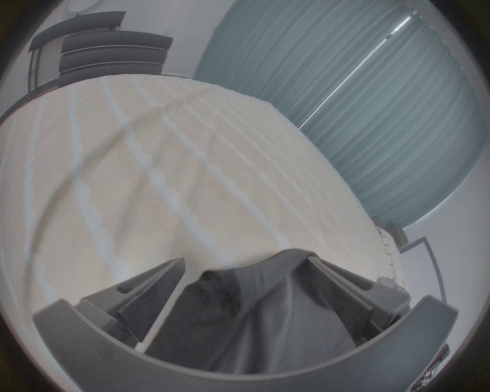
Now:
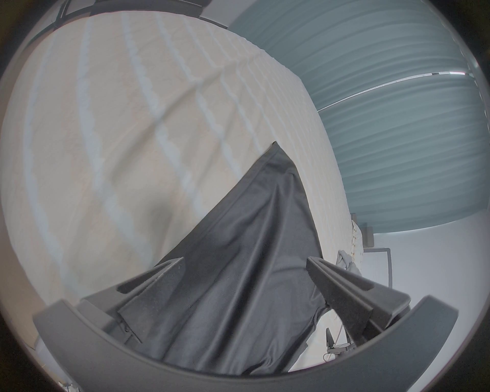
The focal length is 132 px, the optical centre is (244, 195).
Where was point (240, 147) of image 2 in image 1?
[147, 258]
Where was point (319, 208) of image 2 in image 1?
[340, 256]
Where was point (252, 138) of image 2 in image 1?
[176, 226]
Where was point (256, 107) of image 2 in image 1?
[191, 160]
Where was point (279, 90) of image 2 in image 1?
[241, 120]
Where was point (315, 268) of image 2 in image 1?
on the gripper
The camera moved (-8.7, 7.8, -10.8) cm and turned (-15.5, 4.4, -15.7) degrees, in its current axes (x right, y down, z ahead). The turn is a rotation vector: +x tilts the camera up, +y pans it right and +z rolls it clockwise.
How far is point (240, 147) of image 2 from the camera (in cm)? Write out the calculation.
Same point in image 1: (147, 258)
Lens distortion: too large to triangulate
Estimated depth ≈ 19.6 cm
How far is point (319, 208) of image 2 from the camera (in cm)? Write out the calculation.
Same point in image 1: (340, 256)
Lens distortion: too large to triangulate
Estimated depth ≈ 40.7 cm
